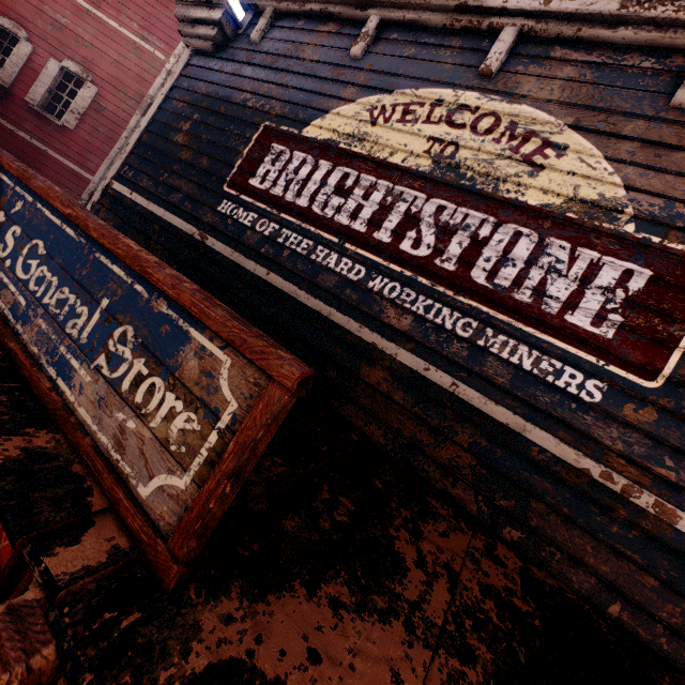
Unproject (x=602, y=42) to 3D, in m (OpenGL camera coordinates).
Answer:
(2.37, 2.74, -3.13)

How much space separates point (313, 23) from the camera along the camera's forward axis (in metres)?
4.71

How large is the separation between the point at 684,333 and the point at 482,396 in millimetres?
1427

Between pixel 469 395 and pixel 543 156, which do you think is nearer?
pixel 469 395

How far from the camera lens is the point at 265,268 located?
13.0ft

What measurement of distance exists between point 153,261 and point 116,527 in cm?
113

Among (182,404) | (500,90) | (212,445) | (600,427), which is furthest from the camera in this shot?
(500,90)

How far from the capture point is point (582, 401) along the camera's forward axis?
8.37 ft

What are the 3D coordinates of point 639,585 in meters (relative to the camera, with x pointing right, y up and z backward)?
(1.91, -1.56, -2.20)

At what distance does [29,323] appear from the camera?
1.92m

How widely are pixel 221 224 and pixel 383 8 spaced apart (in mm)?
3255

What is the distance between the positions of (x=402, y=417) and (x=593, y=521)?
4.83ft

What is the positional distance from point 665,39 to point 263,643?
4.93 metres

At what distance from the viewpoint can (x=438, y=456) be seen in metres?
2.81

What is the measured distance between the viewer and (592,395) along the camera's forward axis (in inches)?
99.7

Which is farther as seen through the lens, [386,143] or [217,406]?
[386,143]

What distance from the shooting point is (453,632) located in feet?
5.15

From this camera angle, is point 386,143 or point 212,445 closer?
point 212,445

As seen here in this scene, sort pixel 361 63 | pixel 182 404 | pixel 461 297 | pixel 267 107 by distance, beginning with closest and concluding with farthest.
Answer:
pixel 182 404 < pixel 461 297 < pixel 361 63 < pixel 267 107

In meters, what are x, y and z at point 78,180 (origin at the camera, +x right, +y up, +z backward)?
(-7.51, 4.62, -9.75)

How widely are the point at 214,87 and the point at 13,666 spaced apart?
6495 millimetres

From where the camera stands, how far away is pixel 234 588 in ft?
4.25

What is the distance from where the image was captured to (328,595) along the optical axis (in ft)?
4.70
